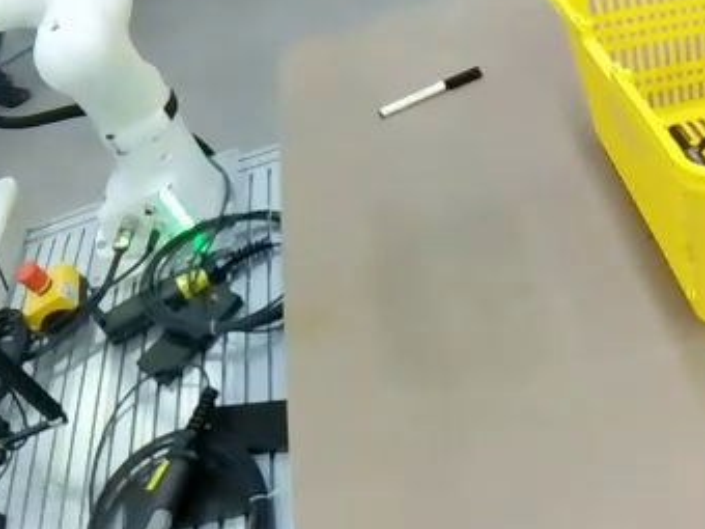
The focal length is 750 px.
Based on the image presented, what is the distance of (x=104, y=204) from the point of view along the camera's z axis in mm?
1063

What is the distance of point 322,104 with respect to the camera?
0.967 m

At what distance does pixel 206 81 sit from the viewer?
10.436 ft

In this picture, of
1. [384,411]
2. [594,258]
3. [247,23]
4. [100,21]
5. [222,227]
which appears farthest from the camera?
[247,23]

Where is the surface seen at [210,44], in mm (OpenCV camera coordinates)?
(-676, -1060, 3472)

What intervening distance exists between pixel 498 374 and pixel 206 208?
62.3 cm

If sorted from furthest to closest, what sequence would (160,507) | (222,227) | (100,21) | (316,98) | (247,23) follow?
(247,23), (222,227), (316,98), (100,21), (160,507)

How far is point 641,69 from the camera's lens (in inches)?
28.30

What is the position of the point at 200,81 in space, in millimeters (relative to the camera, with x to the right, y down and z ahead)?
(-663, -806, 3197)

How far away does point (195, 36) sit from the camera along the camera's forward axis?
3.591 m

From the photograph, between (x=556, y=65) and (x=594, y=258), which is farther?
(x=556, y=65)

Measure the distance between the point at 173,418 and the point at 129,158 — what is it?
37.4cm

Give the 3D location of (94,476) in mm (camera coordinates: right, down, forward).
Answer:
(-308, 244, 831)

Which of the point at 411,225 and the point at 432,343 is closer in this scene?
the point at 432,343

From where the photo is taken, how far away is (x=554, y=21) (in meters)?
0.963

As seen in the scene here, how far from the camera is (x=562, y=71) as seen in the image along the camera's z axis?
873 mm

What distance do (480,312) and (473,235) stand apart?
0.099 metres

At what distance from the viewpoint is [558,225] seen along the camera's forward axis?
0.696 m

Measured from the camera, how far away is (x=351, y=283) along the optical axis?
720mm

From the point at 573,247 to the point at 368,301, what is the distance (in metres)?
0.196

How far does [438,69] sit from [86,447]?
2.130 ft

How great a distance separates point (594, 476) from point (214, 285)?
1.996 ft

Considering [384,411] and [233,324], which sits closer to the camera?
[384,411]
